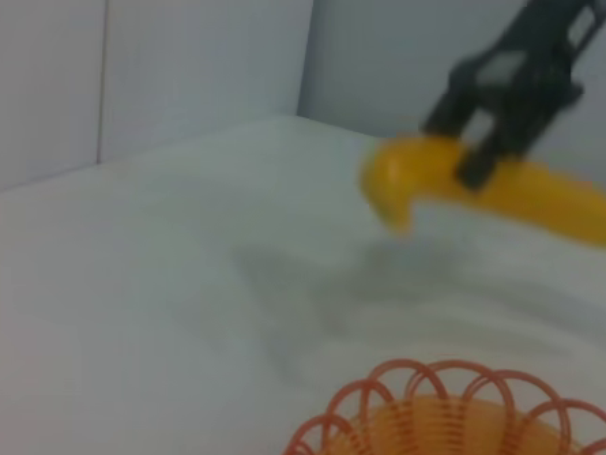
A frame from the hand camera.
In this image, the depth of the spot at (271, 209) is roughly 0.658 m.
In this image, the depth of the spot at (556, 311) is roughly 0.559 m.
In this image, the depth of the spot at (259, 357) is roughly 0.441 m.
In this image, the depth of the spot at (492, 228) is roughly 0.696 m.
